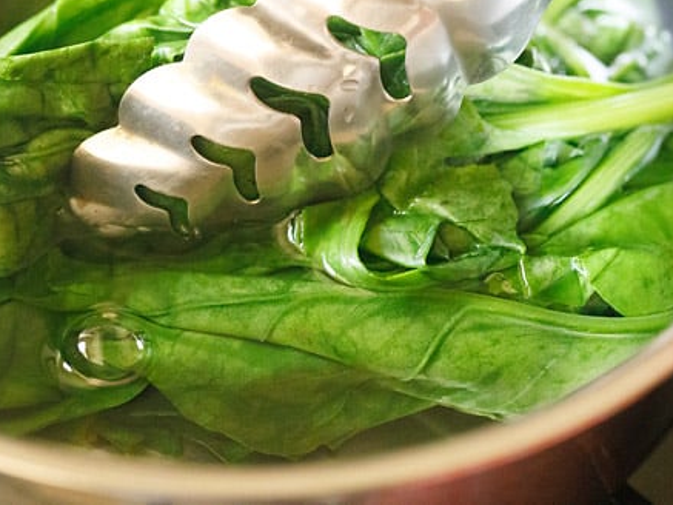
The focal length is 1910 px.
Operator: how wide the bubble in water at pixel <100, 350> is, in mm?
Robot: 16
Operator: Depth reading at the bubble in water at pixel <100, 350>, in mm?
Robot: 299
